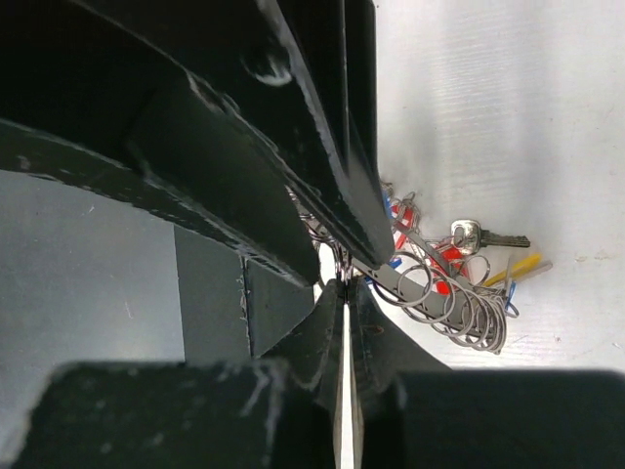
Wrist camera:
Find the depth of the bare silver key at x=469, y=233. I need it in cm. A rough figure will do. 28 centimeters.
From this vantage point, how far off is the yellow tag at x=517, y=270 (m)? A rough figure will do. 0.27 meters.
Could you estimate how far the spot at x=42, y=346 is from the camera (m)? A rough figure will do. 0.45 meters.
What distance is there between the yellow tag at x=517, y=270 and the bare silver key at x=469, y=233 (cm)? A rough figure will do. 4 centimeters.
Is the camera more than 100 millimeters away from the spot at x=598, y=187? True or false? True.
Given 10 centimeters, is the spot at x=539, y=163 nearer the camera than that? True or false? False.
